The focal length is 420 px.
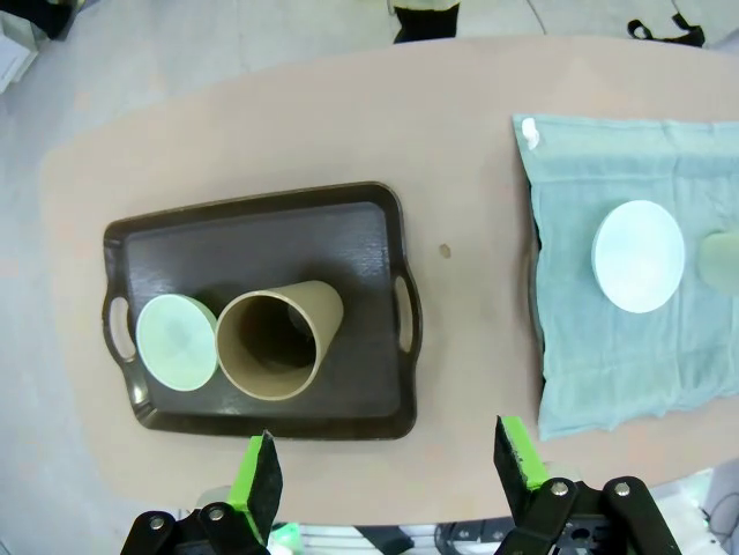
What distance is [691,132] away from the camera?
35.7cm

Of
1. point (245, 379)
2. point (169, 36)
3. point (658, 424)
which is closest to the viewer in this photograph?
point (245, 379)

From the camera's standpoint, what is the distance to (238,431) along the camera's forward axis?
1.573 ft

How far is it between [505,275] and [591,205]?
125 millimetres

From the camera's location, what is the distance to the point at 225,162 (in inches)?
17.47

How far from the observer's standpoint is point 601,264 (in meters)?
0.362

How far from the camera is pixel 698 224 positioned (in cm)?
37.0

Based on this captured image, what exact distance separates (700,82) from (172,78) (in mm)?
1506

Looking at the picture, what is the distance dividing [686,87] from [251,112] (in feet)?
1.824

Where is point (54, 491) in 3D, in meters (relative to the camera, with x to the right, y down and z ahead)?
(-1.416, 0.944, 1.381)

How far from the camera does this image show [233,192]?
44.8 centimetres

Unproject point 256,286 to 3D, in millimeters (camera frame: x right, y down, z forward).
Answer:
(-120, 0, 462)

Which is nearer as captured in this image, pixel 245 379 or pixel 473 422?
pixel 245 379

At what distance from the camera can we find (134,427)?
0.501 m

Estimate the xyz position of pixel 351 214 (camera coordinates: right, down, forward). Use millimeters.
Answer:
(-12, -77, 445)

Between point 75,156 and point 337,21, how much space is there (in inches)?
42.15

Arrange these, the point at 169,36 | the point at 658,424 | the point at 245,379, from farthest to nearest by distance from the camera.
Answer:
the point at 169,36, the point at 658,424, the point at 245,379

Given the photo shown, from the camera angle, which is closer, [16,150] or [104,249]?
[104,249]

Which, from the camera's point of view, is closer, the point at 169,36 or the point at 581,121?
the point at 581,121

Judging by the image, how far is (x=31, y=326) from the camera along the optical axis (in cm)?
126.8

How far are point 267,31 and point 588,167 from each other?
4.091 ft

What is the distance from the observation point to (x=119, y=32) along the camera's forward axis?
49.17 inches

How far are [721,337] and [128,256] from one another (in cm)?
73.4
